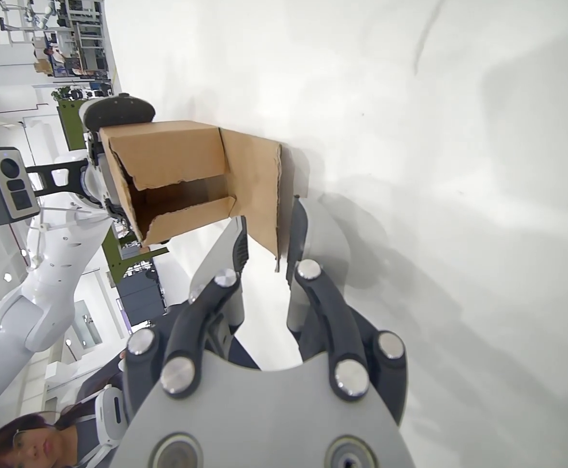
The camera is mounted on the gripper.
**Question:** Camera-wise, point <236, 54> or point <307, 68>, which is closer?
**Answer:** point <307, 68>

**Question:** Say the depth of the carton located at <165, 156>. Give it in inches.
**Answer:** 5.7

**Question:** What is the distance between the camera and point <364, 115> (inches)?
**Answer:** 3.2

